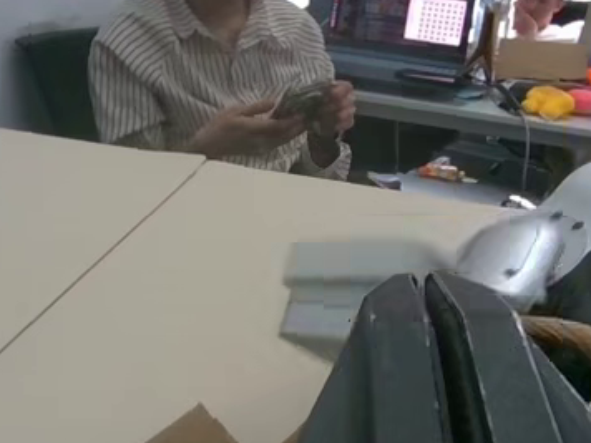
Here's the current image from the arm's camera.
### How far off is the point at x=297, y=14 from the person at pixel x=226, y=60? Tell me briefly.
The distance is about 23.3 centimetres.

### How far off is the point at x=263, y=48 from the point at x=183, y=25? Tell me briefly.
The distance is about 16.2 centimetres.

### How far off is the point at x=218, y=131 from the point at x=196, y=22? Tell me briefly.
The distance is about 20.3 centimetres.

